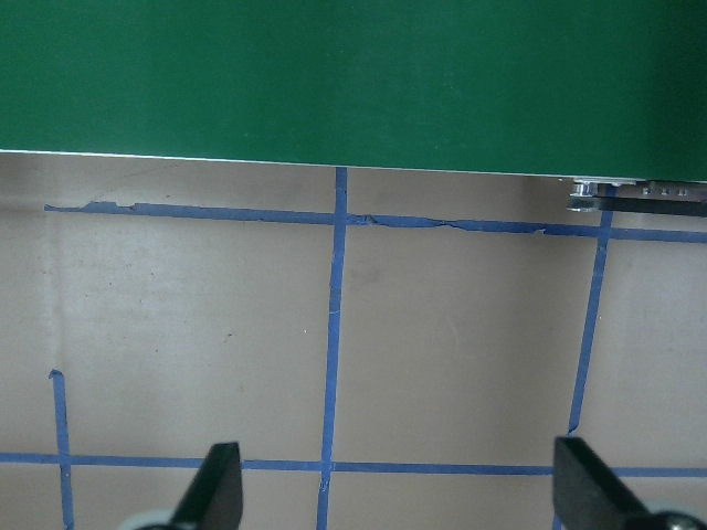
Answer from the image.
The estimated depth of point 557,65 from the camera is 36 cm.
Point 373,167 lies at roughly 37 cm from the camera.
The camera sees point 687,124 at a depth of 37 cm.
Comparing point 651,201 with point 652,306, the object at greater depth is point 652,306.
